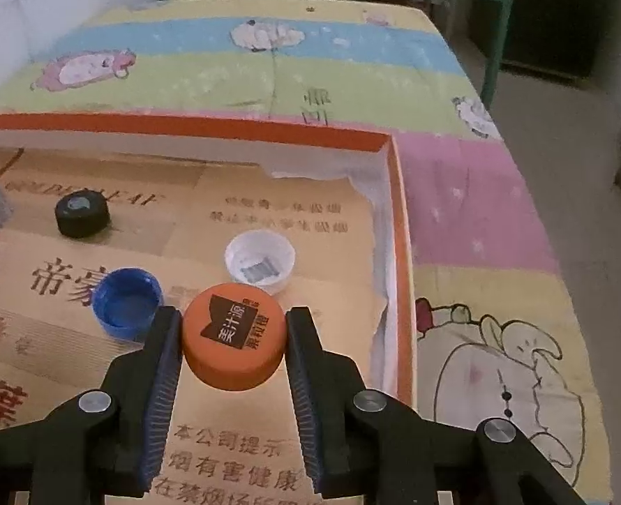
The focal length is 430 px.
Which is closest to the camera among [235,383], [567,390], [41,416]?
[235,383]

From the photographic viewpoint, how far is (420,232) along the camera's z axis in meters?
0.232

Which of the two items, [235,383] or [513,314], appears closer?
[235,383]

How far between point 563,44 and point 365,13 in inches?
67.77

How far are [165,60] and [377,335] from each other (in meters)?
0.345

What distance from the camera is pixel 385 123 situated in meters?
0.310

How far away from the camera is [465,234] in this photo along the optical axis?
233 mm

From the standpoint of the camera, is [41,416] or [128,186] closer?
[41,416]

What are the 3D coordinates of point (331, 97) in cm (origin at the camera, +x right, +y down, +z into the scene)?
(2.0, -12.4, 33.3)

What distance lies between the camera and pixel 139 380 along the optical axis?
84mm

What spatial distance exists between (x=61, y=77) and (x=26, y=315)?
1.003ft

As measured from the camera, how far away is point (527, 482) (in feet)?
0.202

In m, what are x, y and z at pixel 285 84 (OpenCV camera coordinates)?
(-0.018, -0.141, 0.343)

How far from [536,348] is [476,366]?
3.5 cm

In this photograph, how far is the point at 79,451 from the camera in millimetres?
61

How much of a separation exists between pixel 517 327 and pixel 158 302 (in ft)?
0.545

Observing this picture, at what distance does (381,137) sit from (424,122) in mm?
99

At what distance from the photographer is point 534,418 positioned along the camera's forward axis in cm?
15.9

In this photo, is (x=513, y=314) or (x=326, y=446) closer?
(x=326, y=446)

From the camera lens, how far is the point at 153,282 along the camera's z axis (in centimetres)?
17.4

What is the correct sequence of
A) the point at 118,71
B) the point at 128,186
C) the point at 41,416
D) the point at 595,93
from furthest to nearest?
the point at 595,93
the point at 118,71
the point at 128,186
the point at 41,416

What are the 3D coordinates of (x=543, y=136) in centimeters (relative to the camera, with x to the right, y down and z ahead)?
(85.6, -38.3, 134.6)

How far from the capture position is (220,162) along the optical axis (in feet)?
0.844
